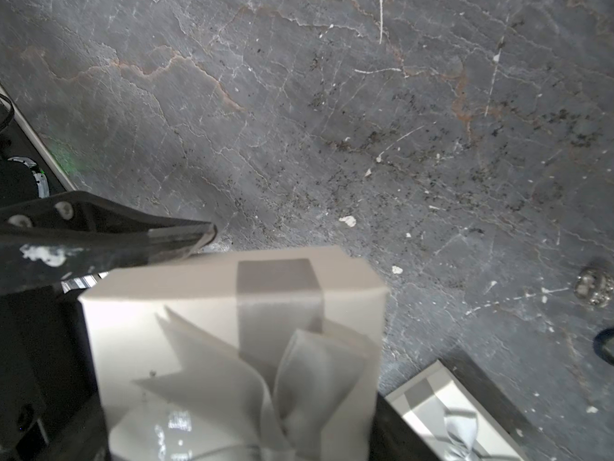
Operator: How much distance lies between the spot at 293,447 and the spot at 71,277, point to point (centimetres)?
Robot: 7.7 centimetres
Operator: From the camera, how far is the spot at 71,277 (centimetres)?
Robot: 8.0 centimetres
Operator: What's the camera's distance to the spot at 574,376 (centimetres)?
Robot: 26.5 centimetres
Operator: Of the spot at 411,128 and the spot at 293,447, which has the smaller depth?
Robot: The spot at 293,447
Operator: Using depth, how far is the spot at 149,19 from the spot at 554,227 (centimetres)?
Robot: 35.7 centimetres
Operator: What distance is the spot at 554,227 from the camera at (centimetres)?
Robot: 25.2 centimetres
